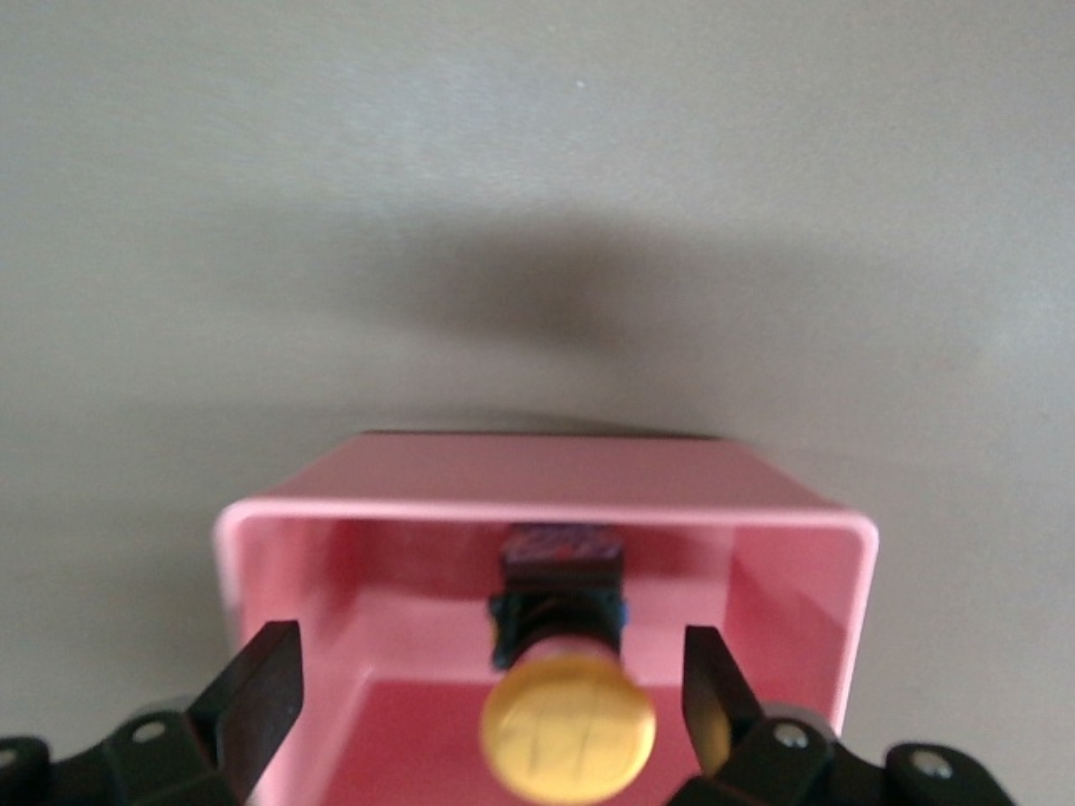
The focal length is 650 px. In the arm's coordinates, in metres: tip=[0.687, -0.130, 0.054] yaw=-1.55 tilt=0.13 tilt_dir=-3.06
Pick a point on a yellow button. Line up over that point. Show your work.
Yellow button: at (566, 726)
Spot straight below the gripper: (498, 642)
Error right in the picture ≈ 0.016 m
Error up in the picture ≈ -0.006 m
Picture right, in the arm's axes = (cos(yaw), sin(yaw)) = (cos(-1.55), sin(-1.55)) = (0.021, -1.000)
Picture up, in the arm's axes = (-sin(yaw), cos(yaw)) = (1.000, 0.021)
Move = error right × picture right + error up × picture up = 0.016 × (0.021, -1.000) + (-0.006) × (1.000, 0.021) = (-0.006, -0.016) m
Target = tip + move = (0.687, -0.130) + (-0.006, -0.016) = (0.681, -0.146) m
Distance to move = √((-0.006)² + (-0.016)²) = 0.017 m
Lined up before the move (within 0.02 m)? 0.017 < 0.02, so yes
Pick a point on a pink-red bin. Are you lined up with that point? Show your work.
Pink-red bin: at (555, 504)
Spot straight below the gripper: (498, 642)
Error right in the picture ≈ 0.014 m
Error up in the picture ≈ 0.040 m
Picture right, in the arm's axes = (cos(yaw), sin(yaw)) = (cos(-1.55), sin(-1.55)) = (0.021, -1.000)
Picture up, in the arm's axes = (-sin(yaw), cos(yaw)) = (1.000, 0.021)
Move = error right × picture right + error up × picture up = 0.014 × (0.021, -1.000) + 0.040 × (1.000, 0.021) = (0.040, -0.013) m
Target = tip + move = (0.687, -0.130) + (0.040, -0.013) = (0.727, -0.143) m
Distance to move = √(0.040² + (-0.013)²) = 0.042 m
Lined up (within 0.02 m)? 0.042 ≥ 0.02, so no
